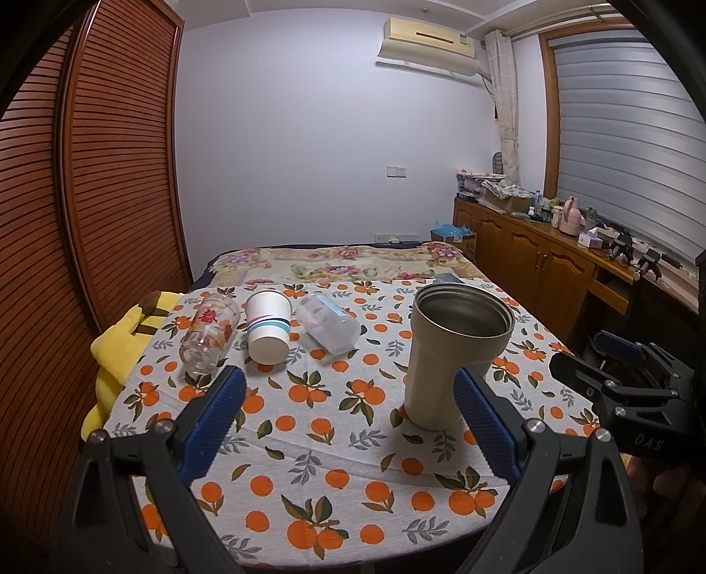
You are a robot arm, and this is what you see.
A gripper closing on the paper cup at x=268, y=309 needs an opening of about 55 millimetres.
Relative to the camera, the patterned cloth at x=278, y=266 sits at a depth of 1311 millimetres.
Looking through the camera, the orange-print cloth at x=322, y=473 is about 206 millimetres away.
The distance from the orange-print cloth at x=322, y=473 to the paper cup at x=268, y=309 is 213 millimetres.
